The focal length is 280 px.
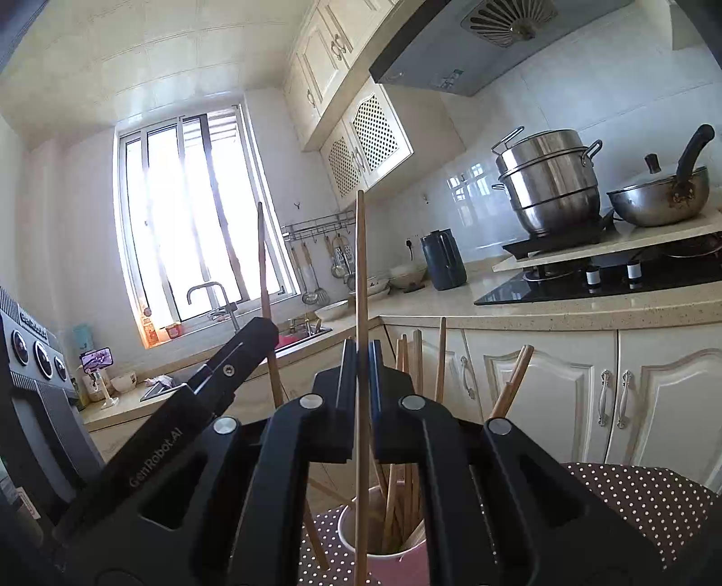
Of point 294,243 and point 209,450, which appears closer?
point 209,450

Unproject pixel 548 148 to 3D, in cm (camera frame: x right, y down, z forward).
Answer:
(43.9, -30.4, 49.7)

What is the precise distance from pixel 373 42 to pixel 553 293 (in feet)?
3.284

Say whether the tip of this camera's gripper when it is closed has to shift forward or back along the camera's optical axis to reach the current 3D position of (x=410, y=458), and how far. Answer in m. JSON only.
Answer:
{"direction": "back", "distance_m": 0.065}

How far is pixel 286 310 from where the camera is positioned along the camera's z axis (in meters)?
1.405

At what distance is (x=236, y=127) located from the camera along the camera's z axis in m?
1.495

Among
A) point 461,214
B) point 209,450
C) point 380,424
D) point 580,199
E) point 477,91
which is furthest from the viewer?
point 461,214

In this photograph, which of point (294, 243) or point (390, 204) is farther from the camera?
point (390, 204)

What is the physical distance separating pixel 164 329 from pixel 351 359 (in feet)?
4.882

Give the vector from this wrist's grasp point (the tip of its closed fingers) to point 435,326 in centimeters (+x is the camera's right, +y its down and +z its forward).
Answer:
(20.1, 10.1, 61.8)

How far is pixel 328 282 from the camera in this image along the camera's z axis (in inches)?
60.35

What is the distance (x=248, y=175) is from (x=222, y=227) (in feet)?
1.212

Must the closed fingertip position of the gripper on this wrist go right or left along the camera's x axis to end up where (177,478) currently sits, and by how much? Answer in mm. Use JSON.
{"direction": "left", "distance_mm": 45}

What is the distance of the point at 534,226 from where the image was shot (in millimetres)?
602

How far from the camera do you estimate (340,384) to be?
0.087 meters

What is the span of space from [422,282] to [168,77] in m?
1.893

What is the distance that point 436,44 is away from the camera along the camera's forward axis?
0.563 metres

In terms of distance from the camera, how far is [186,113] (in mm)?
1301

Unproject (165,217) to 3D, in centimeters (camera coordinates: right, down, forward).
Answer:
(-111.9, -34.0, 126.5)

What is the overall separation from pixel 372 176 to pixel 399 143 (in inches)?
10.48

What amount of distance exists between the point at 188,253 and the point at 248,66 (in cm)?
118.0

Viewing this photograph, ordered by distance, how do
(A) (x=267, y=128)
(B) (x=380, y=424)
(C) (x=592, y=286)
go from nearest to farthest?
(B) (x=380, y=424) → (C) (x=592, y=286) → (A) (x=267, y=128)

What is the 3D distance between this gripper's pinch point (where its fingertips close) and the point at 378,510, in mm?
155

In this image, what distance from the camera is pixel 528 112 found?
758mm

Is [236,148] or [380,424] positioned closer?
[380,424]

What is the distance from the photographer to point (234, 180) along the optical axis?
146.9 centimetres

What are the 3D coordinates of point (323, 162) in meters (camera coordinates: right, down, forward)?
(-0.242, -0.706, 1.603)
